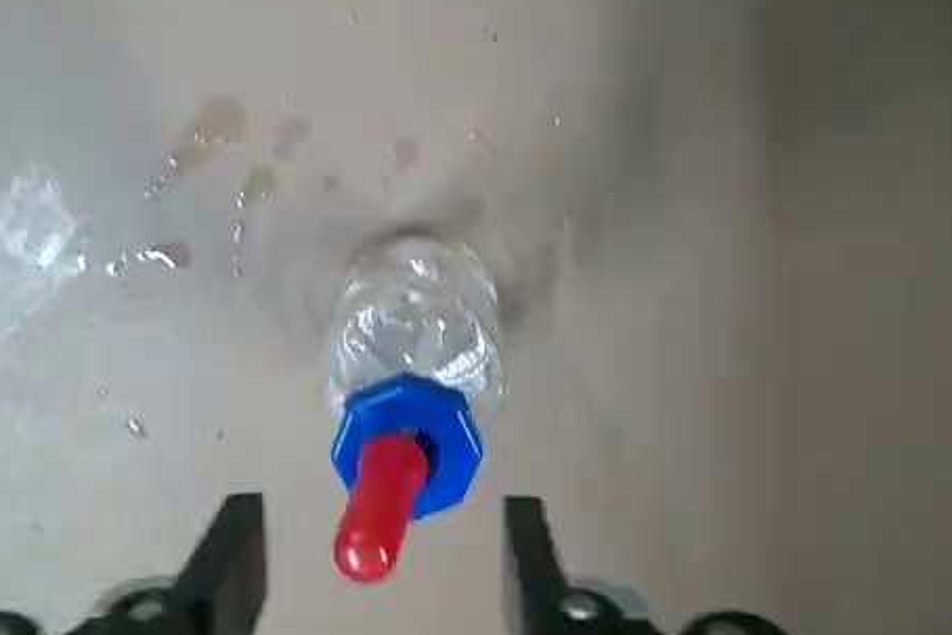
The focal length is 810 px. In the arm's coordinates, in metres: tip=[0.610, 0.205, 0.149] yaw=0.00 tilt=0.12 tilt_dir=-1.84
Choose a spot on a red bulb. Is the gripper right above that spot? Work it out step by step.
Red bulb: at (372, 510)
Going straight down, the gripper lands at: (392, 503)
Error right in the image ≈ -0.004 m
Error up in the image ≈ 0.000 m
Image right, in the arm's axes = (cos(yaw), sin(yaw)) = (cos(0.00), sin(0.00)) = (1.000, 0.000)
Image up, in the arm's axes = (-sin(yaw), cos(yaw)) = (0.000, 1.000)
Move = error right × image right + error up × image up = -0.004 × (1.000, 0.000) + 0.000 × (0.000, 1.000) = (-0.004, 0.000) m
New position = tip + move = (0.610, 0.205) + (-0.004, 0.000) = (0.606, 0.205) m
Length of the move = √((-0.004)² + 0.000²) = 0.004 m
Lined up (within 0.02 m)? 0.004 < 0.02, so yes
